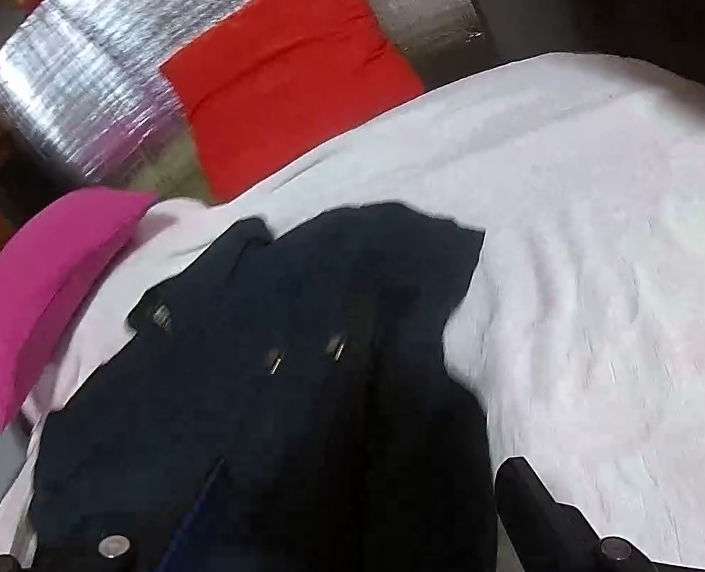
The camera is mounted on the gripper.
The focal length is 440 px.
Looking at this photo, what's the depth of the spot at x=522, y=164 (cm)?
Around 33.5 cm.
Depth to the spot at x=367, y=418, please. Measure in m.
Around 0.205 m.
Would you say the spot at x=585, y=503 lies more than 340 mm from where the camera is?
No.
